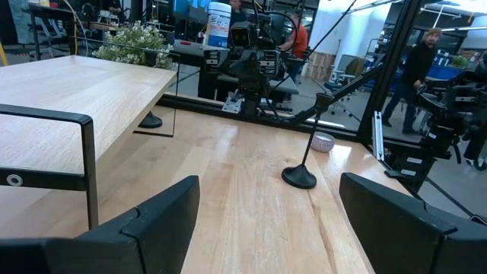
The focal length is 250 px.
- side offset from the gripper to the black frame rail @ (20, 177): 13 cm left.
- the black frame rail @ (20, 177) along-axis distance ahead of gripper: 2 cm.
